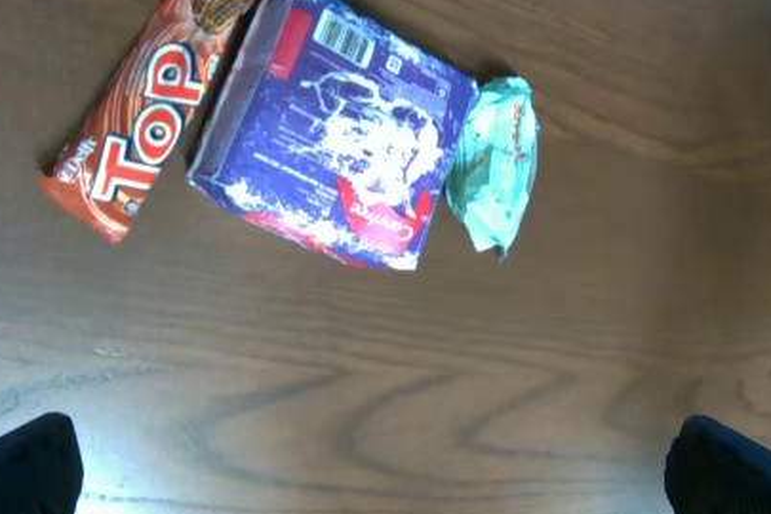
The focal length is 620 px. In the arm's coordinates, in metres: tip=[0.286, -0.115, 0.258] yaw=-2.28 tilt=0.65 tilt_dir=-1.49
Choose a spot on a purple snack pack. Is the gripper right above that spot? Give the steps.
Purple snack pack: pixel (332, 136)
Where the gripper would land: (131, 285)
Error right in the picture ~ 0.088 m
Error up in the picture ~ 0.080 m
Picture right, in the arm's axes = (cos(yaw), sin(yaw)) = (cos(-2.28), sin(-2.28)) = (-0.651, -0.759)
Picture up, in the arm's axes = (-sin(yaw), cos(yaw)) = (0.759, -0.651)
Move = error right * picture right + error up * picture up = 0.088 * (-0.651, -0.759) + 0.080 * (0.759, -0.651) = (0.003, -0.119) m
Target = tip + move = (0.286, -0.115) + (0.003, -0.119) = (0.289, -0.234) m
Distance to move = sqrt(0.003**2 + (-0.119)**2) = 0.119 m
Lined up (within 0.02 m)? 0.119 >= 0.02, so no
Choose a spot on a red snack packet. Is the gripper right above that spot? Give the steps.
Red snack packet: pixel (98, 181)
Where the gripper would land: (131, 285)
Error right in the picture ~ -0.019 m
Error up in the picture ~ 0.055 m
Picture right, in the arm's axes = (cos(yaw), sin(yaw)) = (cos(-2.28), sin(-2.28)) = (-0.651, -0.759)
Picture up, in the arm's axes = (-sin(yaw), cos(yaw)) = (0.759, -0.651)
Move = error right * picture right + error up * picture up = -0.019 * (-0.651, -0.759) + 0.055 * (0.759, -0.651) = (0.054, -0.021) m
Target = tip + move = (0.286, -0.115) + (0.054, -0.021) = (0.340, -0.136) m
Distance to move = sqrt(0.054**2 + (-0.021)**2) = 0.058 m
Lined up (within 0.02 m)? 0.058 >= 0.02, so no
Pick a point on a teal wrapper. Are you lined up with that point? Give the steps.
Teal wrapper: pixel (492, 176)
Where the gripper would land: (131, 285)
Error right in the picture ~ 0.203 m
Error up in the picture ~ 0.066 m
Picture right, in the arm's axes = (cos(yaw), sin(yaw)) = (cos(-2.28), sin(-2.28)) = (-0.651, -0.759)
Picture up, in the arm's axes = (-sin(yaw), cos(yaw)) = (0.759, -0.651)
Move = error right * picture right + error up * picture up = 0.203 * (-0.651, -0.759) + 0.066 * (0.759, -0.651) = (-0.082, -0.197) m
Target = tip + move = (0.286, -0.115) + (-0.082, -0.197) = (0.204, -0.312) m
Distance to move = sqrt((-0.082)**2 + (-0.197)**2) = 0.213 m
Lined up (within 0.02 m)? 0.213 >= 0.02, so no
